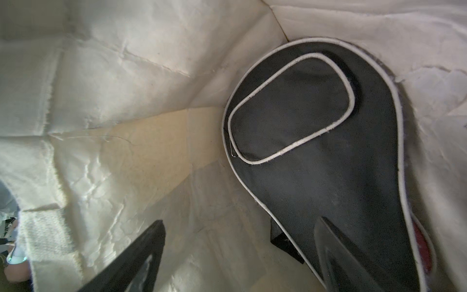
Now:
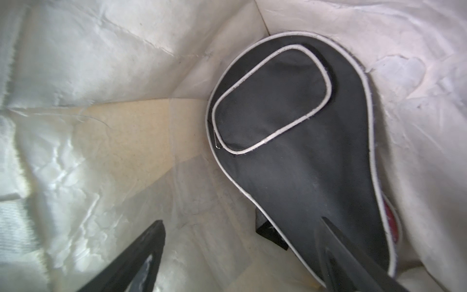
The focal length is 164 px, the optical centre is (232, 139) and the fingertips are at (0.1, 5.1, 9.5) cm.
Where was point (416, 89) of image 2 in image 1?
[461, 105]
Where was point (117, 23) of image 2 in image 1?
[137, 54]
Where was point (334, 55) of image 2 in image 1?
[359, 63]
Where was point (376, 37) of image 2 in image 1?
[410, 45]
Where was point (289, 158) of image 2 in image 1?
[306, 172]
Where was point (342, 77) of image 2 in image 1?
[367, 87]
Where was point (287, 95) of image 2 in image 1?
[305, 106]
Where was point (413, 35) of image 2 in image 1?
[457, 44]
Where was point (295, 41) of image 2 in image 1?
[315, 49]
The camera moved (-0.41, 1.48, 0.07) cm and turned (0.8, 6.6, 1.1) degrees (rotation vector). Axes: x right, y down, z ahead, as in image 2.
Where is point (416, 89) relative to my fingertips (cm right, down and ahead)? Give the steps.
In image 1: (461, 105)
Lens distortion: small, but non-square pixels can throw off triangulation
Depth by eye ≈ 12.1 cm
Right of the camera ≈ 13.7 cm
Down from the camera ≈ -3.5 cm
From the fingertips = (right, down, depth) - fingertips = (13.7, -3.5, 12.1) - (0.1, 5.1, 9.5) = (13.6, -8.6, 2.6) cm
Between the fingers? no
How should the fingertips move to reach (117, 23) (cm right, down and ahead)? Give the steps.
In image 1: (137, 54)
Lens distortion: small, but non-square pixels can throw off triangulation
Depth by eye ≈ 8.8 cm
Right of the camera ≈ -6.2 cm
Down from the camera ≈ -5.8 cm
From the fingertips = (right, down, depth) - fingertips = (-6.2, -5.8, 8.8) - (0.1, 5.1, 9.5) = (-6.3, -10.9, -0.7) cm
Between the fingers? no
